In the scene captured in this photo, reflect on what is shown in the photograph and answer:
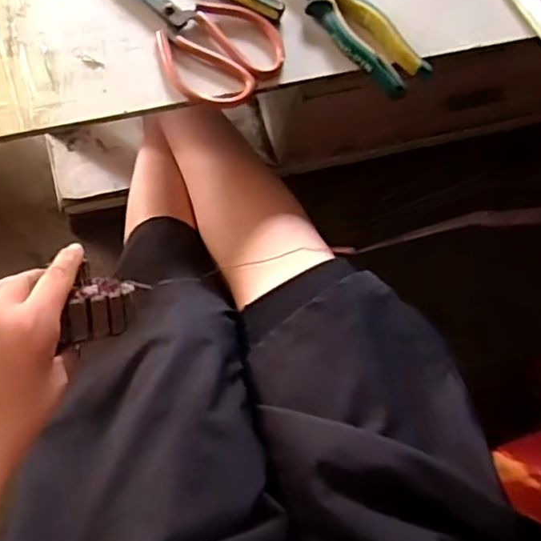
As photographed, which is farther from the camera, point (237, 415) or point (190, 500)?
point (237, 415)

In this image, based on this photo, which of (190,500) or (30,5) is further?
(30,5)

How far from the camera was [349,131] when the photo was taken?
92.9 centimetres

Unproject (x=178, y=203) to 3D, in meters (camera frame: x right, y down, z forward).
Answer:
(-0.103, -0.074, 0.693)

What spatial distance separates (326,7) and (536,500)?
0.43 meters

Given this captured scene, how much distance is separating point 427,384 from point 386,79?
0.27m

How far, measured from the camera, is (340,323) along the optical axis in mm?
517

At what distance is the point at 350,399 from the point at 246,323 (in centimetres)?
11.1

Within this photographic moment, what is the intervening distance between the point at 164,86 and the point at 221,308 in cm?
20.5

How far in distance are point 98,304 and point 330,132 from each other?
1.975 feet

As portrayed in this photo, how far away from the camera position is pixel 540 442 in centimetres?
47.8

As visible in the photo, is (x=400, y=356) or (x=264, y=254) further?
(x=264, y=254)

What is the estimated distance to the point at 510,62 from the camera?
0.81 meters

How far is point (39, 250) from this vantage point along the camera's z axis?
0.95 meters

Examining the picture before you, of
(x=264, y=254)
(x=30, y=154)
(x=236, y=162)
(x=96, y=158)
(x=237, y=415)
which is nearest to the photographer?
(x=237, y=415)

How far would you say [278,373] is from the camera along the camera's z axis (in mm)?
525

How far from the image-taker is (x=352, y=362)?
505 millimetres

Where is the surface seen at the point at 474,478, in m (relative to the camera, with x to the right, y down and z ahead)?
(0.142, 0.146, 0.488)

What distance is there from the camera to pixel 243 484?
47.7cm

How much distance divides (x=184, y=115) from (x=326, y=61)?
0.19 m

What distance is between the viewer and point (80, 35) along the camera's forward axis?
55.4 centimetres

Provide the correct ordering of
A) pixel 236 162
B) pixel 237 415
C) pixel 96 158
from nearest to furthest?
1. pixel 237 415
2. pixel 236 162
3. pixel 96 158

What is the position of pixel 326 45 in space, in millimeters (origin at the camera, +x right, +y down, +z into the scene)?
(51, -211, 590)
